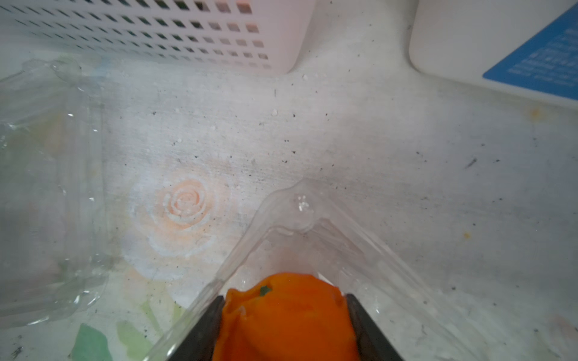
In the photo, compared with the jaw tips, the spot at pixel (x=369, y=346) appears lower.
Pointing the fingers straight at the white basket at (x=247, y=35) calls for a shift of 24 millimetres left and 111 millimetres up.
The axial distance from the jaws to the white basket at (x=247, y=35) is 91 millimetres.
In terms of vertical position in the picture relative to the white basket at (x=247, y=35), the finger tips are further down.
